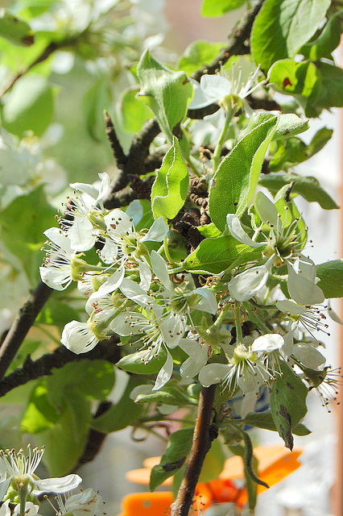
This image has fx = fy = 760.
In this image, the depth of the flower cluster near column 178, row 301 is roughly 10.6 in.
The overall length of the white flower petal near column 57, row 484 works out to 0.8 in.
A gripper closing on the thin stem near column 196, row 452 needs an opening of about 0.2 in.
